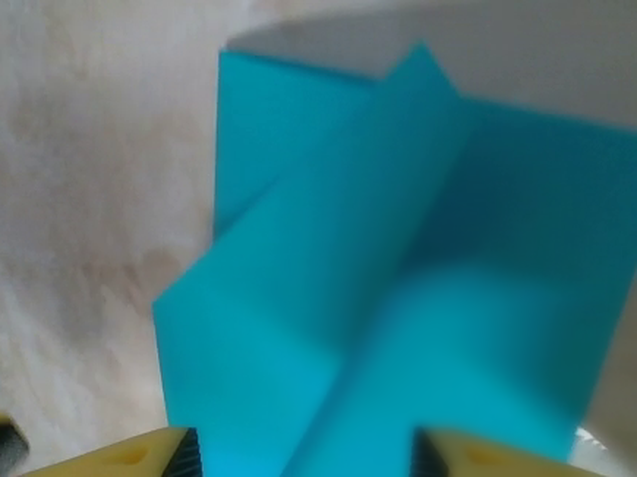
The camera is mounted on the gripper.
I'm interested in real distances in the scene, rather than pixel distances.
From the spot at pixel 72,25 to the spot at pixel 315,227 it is 12.9 centimeters.
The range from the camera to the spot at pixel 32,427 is 32.9 centimeters.
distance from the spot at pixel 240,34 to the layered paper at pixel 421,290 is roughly 7.3 centimeters
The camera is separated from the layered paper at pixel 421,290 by 11.2 centimeters.
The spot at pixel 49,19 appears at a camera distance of 20.2 centimeters.
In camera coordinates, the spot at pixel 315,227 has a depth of 12.0 centimeters.
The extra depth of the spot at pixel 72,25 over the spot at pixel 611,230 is 10.4 centimeters.
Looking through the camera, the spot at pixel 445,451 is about 8.0 centimeters away.
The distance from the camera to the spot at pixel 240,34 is 13.5 centimeters.
